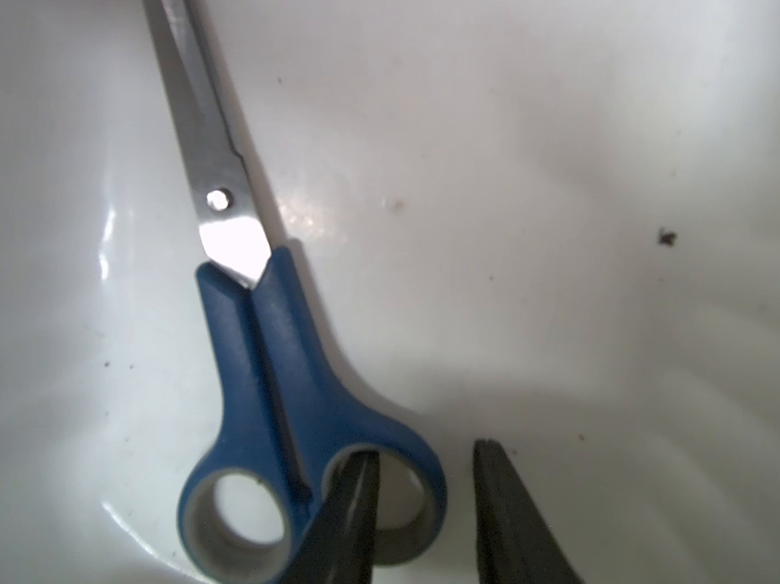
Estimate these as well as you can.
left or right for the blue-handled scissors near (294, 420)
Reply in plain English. The side of the gripper that the blue-handled scissors near (294, 420) is on is the left.
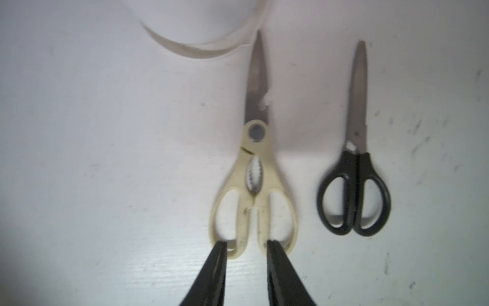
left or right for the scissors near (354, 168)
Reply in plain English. The side of the gripper that the scissors near (354, 168) is on is the right.
